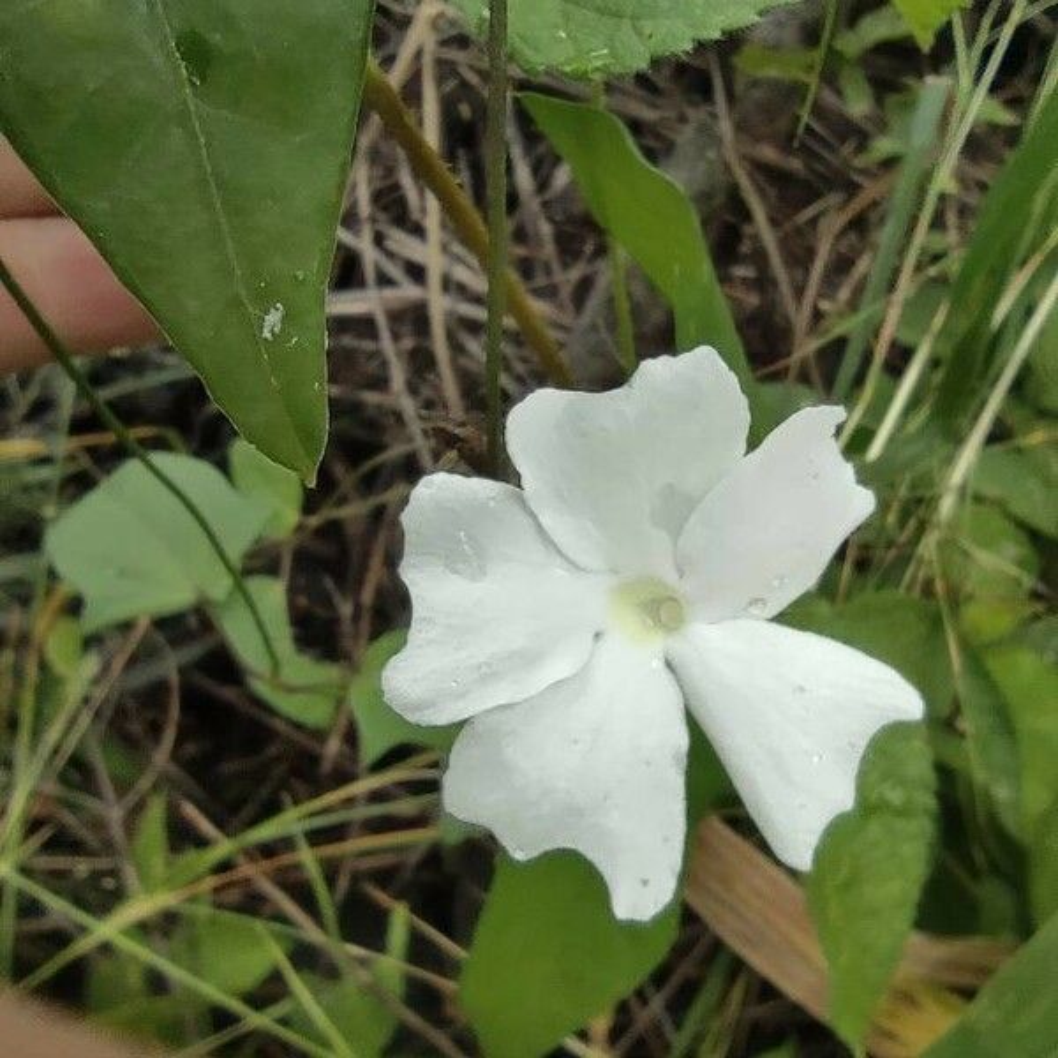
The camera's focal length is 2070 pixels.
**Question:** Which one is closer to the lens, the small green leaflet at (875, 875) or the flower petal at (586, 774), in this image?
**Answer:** The flower petal

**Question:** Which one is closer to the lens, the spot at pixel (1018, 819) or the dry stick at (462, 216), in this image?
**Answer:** The dry stick at (462, 216)

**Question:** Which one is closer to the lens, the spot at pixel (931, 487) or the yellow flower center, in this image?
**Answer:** The yellow flower center

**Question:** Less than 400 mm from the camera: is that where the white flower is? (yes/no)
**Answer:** Yes

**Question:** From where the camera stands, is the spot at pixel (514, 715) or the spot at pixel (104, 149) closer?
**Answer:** The spot at pixel (104, 149)

